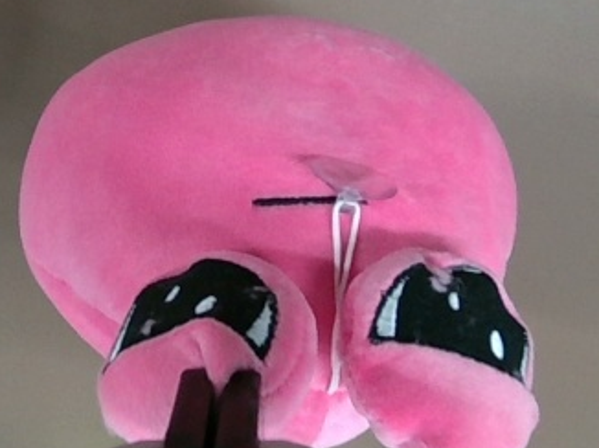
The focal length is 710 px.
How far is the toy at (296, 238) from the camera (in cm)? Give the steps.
Physical size ~ 16.6 cm
Opposite edges: (21, 205), (504, 264)
Apparent size = sqrt((504 - 21)**2 + (264 - 205)**2) = 487 px
Depth = focal length * physical size / apparent size = 710 * 16.6 / 487 = 24.2 cm
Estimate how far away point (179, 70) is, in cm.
24.5
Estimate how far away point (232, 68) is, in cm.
24.3
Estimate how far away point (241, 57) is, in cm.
24.6
